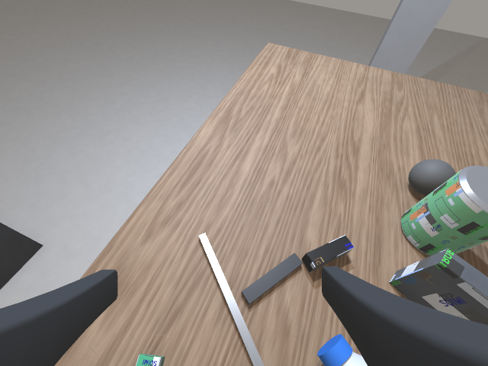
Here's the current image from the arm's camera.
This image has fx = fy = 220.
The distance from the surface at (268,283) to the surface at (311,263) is 5.6 centimeters.
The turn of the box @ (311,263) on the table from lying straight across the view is 24°.
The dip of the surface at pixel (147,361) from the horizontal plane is 1°.
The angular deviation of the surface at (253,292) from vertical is 90°.
